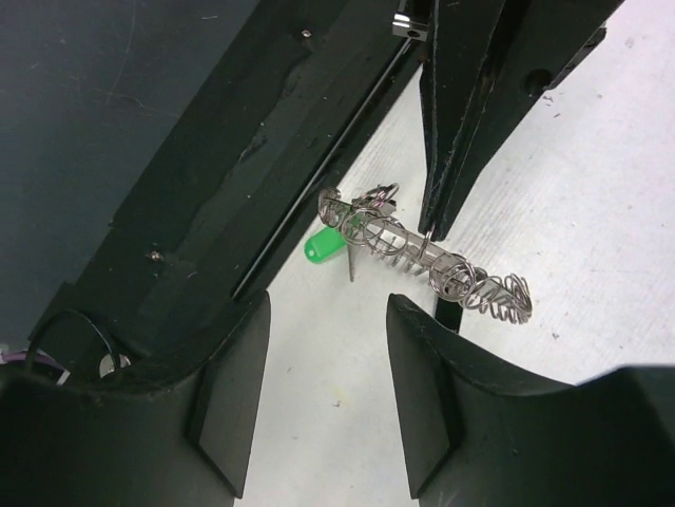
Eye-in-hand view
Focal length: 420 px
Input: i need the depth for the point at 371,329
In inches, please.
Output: 13.9 inches.
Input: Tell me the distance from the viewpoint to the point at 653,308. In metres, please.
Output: Estimated at 0.333 metres.
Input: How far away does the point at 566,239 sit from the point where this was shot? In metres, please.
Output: I'd estimate 0.343 metres.
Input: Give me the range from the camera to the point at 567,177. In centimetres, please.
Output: The depth is 34.6 centimetres.
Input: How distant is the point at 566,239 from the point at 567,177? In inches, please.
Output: Straight line: 2.0 inches.
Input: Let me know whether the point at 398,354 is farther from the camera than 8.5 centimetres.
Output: Yes.
